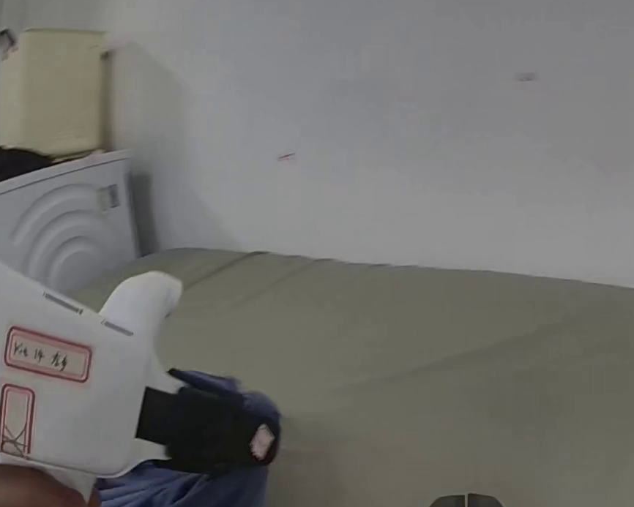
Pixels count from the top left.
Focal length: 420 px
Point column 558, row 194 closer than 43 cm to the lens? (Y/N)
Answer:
N
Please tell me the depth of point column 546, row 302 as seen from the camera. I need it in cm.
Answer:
69.5
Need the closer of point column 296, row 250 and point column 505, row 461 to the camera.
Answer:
point column 505, row 461
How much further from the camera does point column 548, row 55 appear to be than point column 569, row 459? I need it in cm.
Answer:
48.1
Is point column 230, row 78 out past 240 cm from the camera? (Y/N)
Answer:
N
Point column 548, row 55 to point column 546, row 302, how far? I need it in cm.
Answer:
58.0
